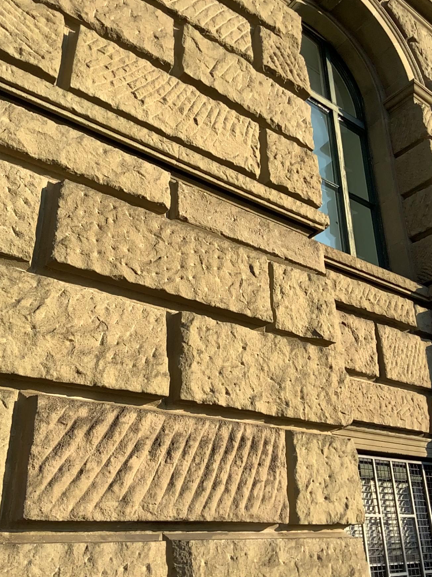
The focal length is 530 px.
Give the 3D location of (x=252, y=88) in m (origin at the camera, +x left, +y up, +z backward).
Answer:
(-0.25, 1.39, -3.68)

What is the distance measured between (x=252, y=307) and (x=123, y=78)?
1.45m

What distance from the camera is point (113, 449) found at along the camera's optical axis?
2.04 m

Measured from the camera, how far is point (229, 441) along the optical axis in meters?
2.40

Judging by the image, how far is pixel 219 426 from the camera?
7.90 ft

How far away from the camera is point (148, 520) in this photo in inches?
82.8

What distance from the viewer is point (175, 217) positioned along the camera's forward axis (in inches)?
109

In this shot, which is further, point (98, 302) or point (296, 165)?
point (296, 165)

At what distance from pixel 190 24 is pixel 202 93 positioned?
55 centimetres

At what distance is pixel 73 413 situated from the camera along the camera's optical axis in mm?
2012

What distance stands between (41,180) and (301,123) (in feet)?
7.17

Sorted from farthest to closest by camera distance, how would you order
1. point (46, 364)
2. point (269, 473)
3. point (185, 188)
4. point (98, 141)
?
point (185, 188)
point (98, 141)
point (269, 473)
point (46, 364)

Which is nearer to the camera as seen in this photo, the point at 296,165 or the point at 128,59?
the point at 128,59

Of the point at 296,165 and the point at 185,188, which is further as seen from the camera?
the point at 296,165

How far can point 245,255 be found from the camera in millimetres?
2972

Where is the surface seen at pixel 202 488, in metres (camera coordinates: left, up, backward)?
(0.06, -0.84, -2.22)

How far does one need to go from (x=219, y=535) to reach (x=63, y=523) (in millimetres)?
663

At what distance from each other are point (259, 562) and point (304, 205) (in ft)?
7.17

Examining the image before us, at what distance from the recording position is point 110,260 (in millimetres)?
2406

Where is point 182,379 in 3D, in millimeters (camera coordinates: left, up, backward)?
(150, -413, -2400)

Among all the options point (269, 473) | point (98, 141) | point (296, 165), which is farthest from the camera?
point (296, 165)

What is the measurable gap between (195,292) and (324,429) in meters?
1.13

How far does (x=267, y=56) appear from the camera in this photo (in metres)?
3.95
